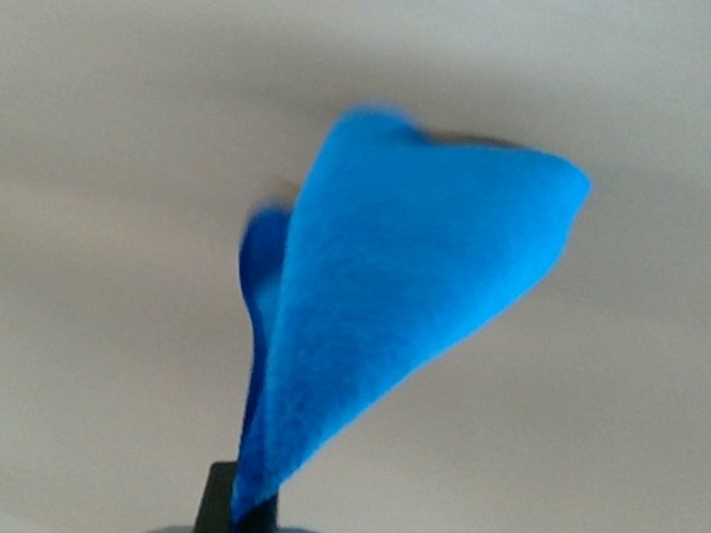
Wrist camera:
Which one is more distant from the lens: pixel column 50, row 241 or the towel @ column 397, row 284?
pixel column 50, row 241
What distance separates pixel column 185, row 399 from the camera?
approx. 16.3 inches
how far away is pixel column 582, row 455 from the towel @ column 397, row 284
approx. 9.7 inches
closer one? pixel column 263, row 286 / pixel column 68, row 360
pixel column 263, row 286
How far away does pixel column 170, row 374 sit from the point where this was shot?
approx. 16.0 inches
the camera and pixel column 582, row 455 less than 29 inches apart?
yes
Would pixel column 464, row 481 be more than 11 inches from the camera in this shot?
yes
